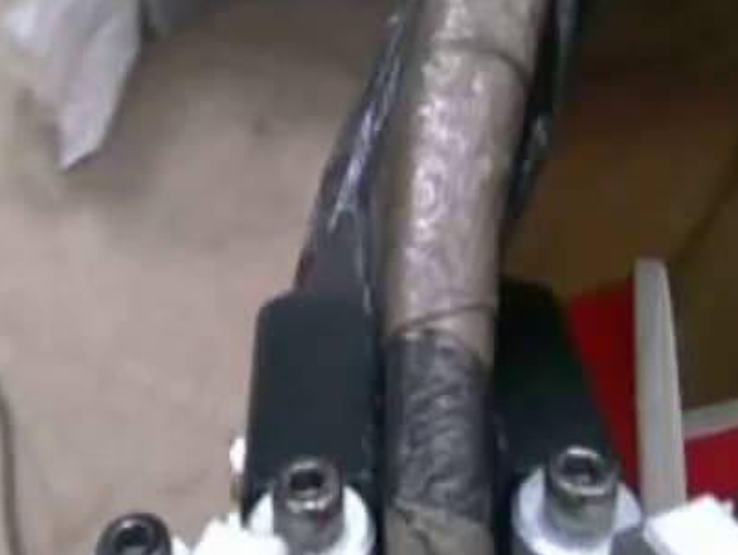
**Question:** What distance is the point at column 184, row 43 from the camera at?
A. 472 mm B. 882 mm C. 1648 mm
**Answer:** B

**Question:** I'd like the distance from the camera to the point at column 92, row 282.
A. 1260 mm B. 738 mm
**Answer:** B

**Question:** Give the depth of the point at column 116, row 50 relative to the camera.
A. 396 mm B. 765 mm
**Answer:** B

**Question:** Is distance camera to the point at column 63, row 543 smaller than 400 mm?
A. No B. Yes
**Answer:** A

**Question:** For my depth test, please say which of the point at column 21, row 157 and the point at column 41, row 399 is the farther object.
A. the point at column 21, row 157 B. the point at column 41, row 399
**Answer:** A

